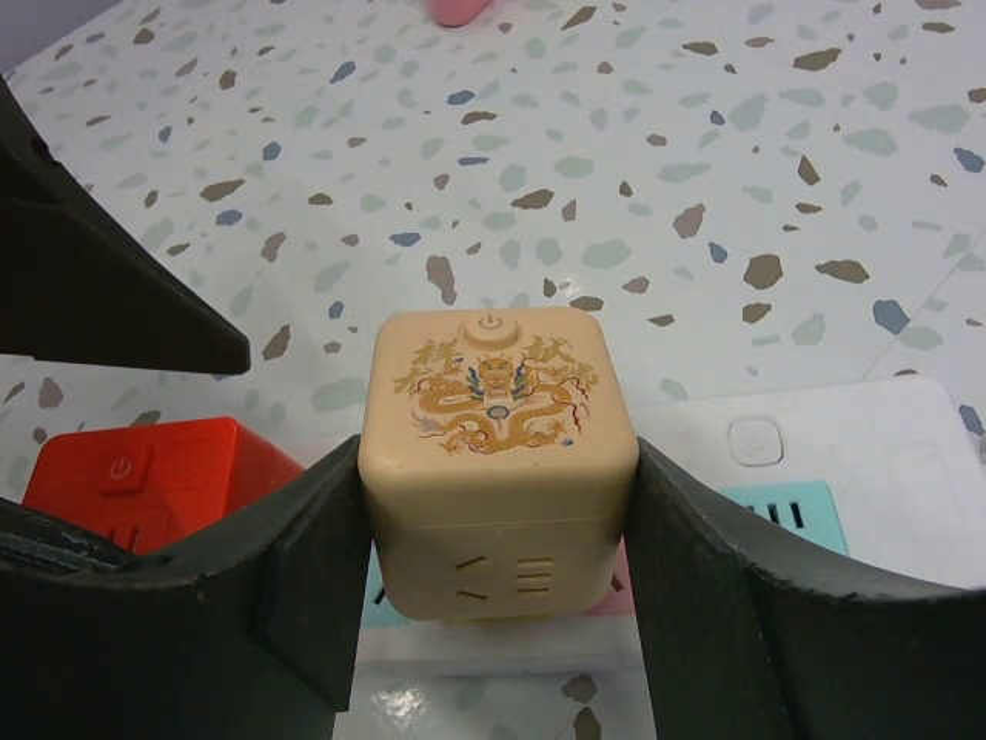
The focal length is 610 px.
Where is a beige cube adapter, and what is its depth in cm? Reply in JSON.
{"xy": [498, 450], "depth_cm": 11.6}
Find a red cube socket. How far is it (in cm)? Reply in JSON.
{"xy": [142, 486], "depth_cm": 14.9}
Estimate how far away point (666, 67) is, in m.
0.322
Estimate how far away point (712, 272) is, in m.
0.255
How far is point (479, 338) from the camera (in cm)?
13.8
